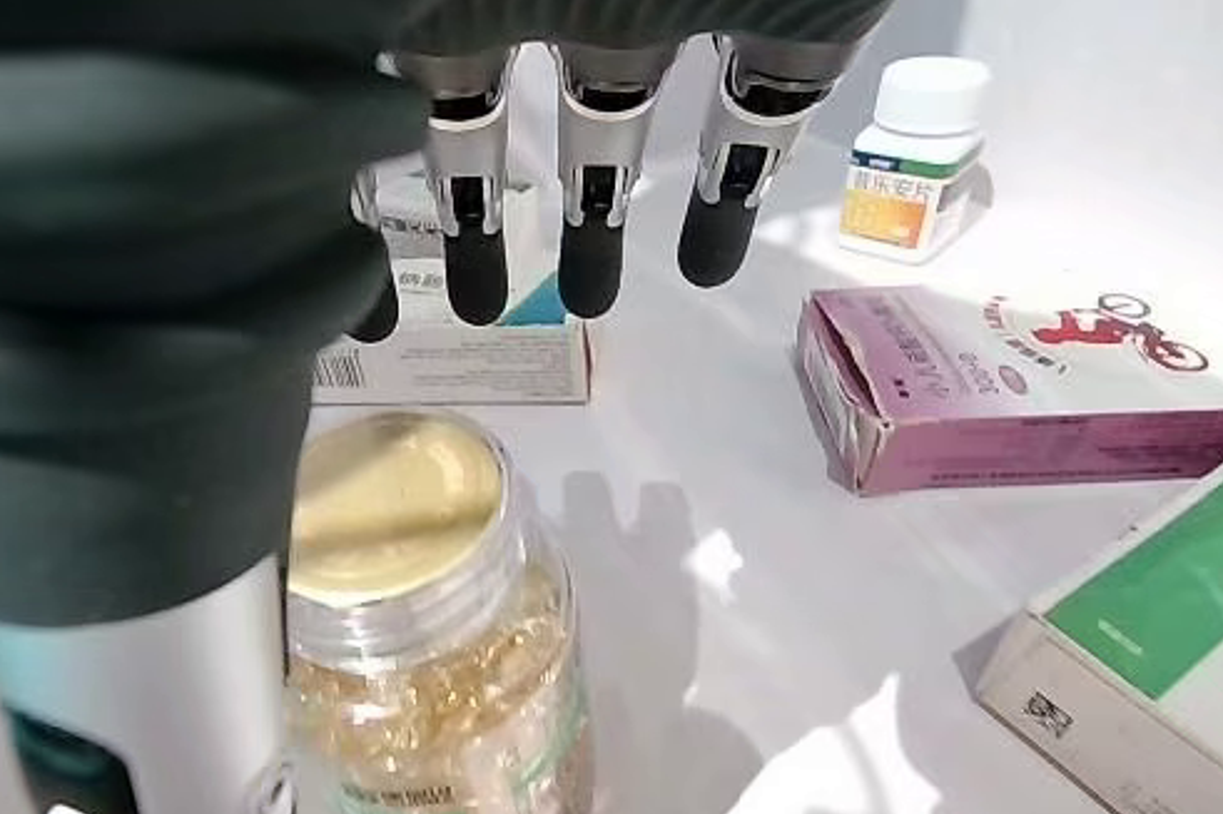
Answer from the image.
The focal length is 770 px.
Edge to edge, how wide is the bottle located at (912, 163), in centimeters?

4.7 cm.

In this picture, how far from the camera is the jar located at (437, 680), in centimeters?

11.5 cm.

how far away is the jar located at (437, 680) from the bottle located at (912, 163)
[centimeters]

29.4 cm.

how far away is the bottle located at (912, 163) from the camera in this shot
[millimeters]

306 mm.

